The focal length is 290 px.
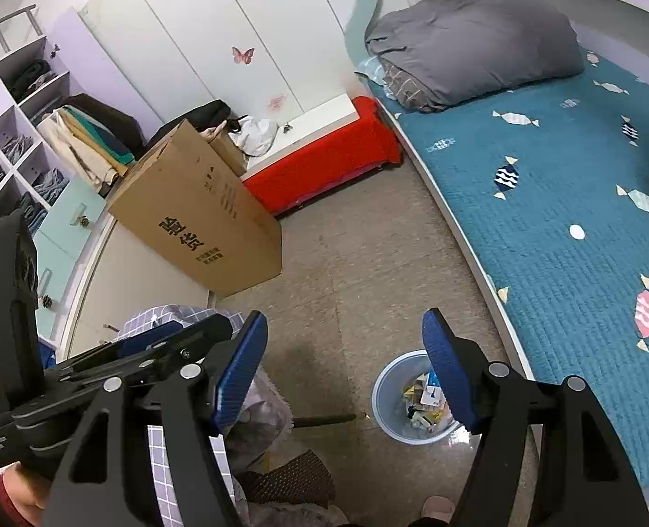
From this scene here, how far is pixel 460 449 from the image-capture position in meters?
0.67

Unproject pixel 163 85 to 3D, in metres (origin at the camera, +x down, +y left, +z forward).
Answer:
(-0.959, 0.931, 1.186)

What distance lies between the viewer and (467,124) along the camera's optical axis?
767mm

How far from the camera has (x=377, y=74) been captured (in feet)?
3.71

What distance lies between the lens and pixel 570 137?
541 mm

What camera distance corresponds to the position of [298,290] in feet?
4.35

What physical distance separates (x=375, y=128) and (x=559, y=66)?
895mm

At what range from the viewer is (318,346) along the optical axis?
112.1 centimetres

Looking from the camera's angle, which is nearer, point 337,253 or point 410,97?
point 410,97

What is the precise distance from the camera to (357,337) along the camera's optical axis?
41.86 inches

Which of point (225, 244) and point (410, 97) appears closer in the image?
point (410, 97)

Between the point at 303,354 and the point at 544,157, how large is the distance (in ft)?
3.59

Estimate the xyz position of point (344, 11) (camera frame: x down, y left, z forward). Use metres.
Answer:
(-1.242, -0.070, 1.012)

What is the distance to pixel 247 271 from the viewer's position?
140.2 cm

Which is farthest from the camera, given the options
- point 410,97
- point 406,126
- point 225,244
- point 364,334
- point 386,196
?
point 386,196

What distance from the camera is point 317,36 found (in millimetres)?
1122

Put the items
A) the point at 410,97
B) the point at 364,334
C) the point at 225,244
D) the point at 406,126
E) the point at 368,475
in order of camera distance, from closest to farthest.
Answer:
1. the point at 368,475
2. the point at 410,97
3. the point at 406,126
4. the point at 364,334
5. the point at 225,244

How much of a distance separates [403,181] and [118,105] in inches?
66.18

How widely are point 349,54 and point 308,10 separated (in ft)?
1.10

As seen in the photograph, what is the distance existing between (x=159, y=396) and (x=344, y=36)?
1.60 meters

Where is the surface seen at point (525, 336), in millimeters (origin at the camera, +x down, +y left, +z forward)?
(145, -366, 425)

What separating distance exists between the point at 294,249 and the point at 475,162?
1.01 meters

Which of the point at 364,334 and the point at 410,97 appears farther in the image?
the point at 364,334
